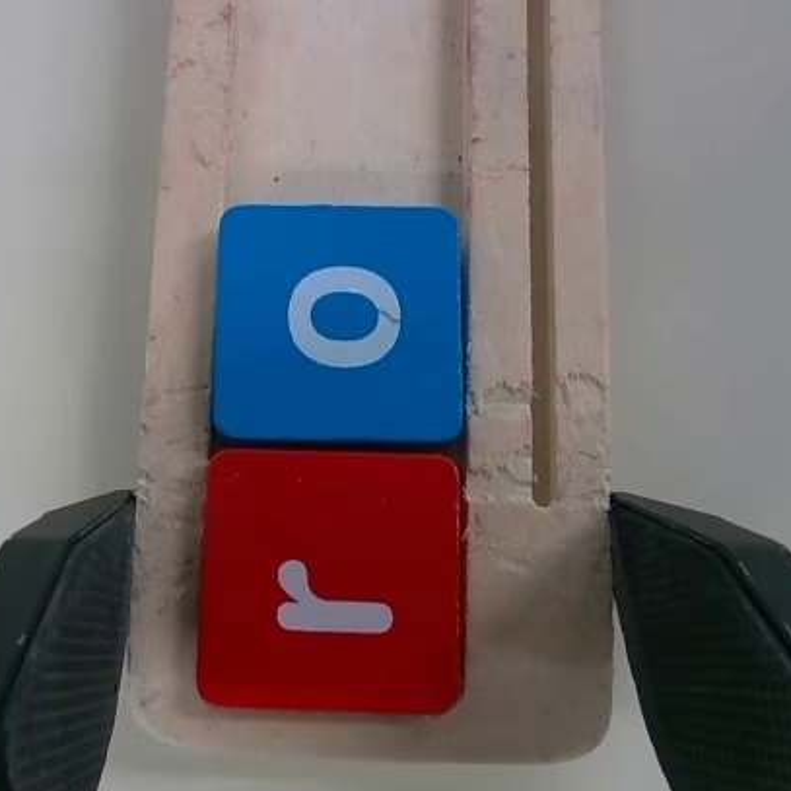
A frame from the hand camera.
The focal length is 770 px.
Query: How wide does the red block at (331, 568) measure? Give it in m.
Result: 0.031 metres
